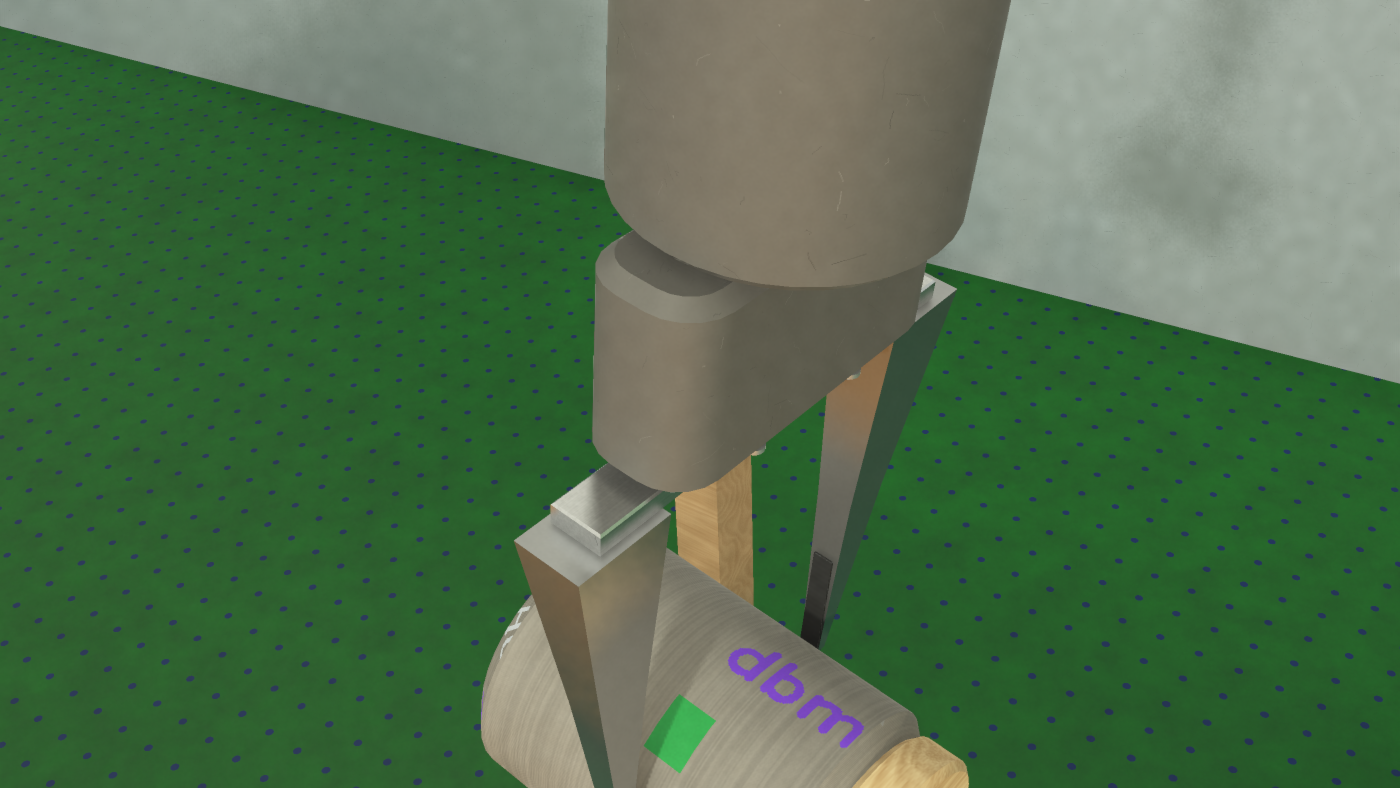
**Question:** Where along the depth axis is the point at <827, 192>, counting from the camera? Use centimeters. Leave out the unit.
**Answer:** 25.5

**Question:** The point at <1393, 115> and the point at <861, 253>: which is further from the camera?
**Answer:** point at <1393, 115>

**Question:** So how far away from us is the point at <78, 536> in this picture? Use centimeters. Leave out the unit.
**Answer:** 208.7

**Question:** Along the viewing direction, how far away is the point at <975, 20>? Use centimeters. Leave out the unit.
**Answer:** 24.6

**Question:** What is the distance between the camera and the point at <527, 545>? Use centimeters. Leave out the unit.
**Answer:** 29.5

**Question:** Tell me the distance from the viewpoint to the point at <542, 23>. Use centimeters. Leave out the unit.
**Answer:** 274.8

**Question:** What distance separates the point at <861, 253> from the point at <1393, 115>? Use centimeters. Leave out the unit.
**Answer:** 205.3

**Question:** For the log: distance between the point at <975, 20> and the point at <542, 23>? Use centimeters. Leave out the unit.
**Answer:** 259.8

